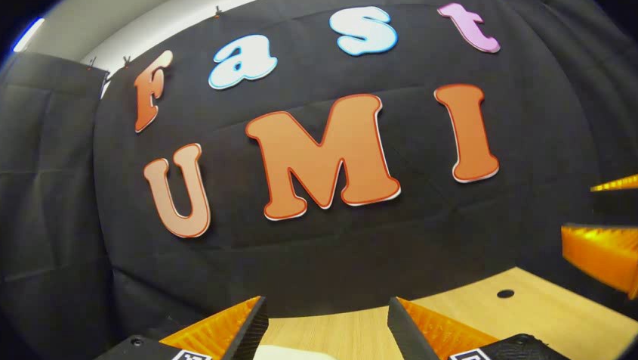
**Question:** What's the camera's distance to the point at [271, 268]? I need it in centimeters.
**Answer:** 66.2 cm

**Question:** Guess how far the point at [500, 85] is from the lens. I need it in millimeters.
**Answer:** 541 mm

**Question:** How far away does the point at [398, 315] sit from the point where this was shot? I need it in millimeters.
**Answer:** 114 mm

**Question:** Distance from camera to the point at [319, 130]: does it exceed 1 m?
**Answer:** nope

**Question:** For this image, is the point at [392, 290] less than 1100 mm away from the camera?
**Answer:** yep

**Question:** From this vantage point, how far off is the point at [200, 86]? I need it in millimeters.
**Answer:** 681 mm

